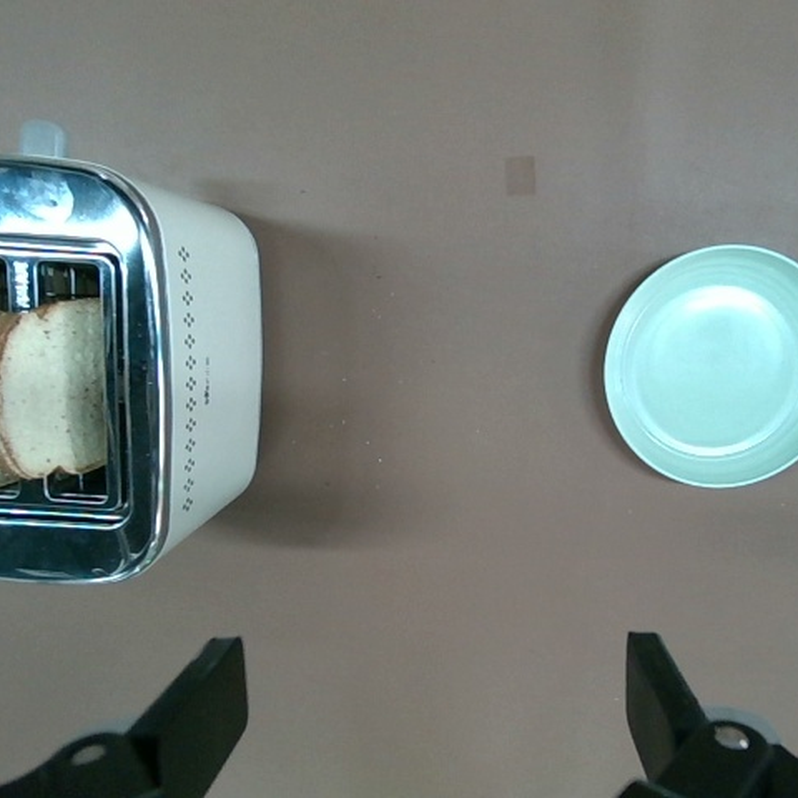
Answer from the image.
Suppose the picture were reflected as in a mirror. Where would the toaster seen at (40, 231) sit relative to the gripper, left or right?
Right
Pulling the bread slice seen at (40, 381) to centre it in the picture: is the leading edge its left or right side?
Right
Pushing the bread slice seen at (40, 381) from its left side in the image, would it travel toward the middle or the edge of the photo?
The middle
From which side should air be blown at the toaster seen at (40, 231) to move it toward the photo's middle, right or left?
Left
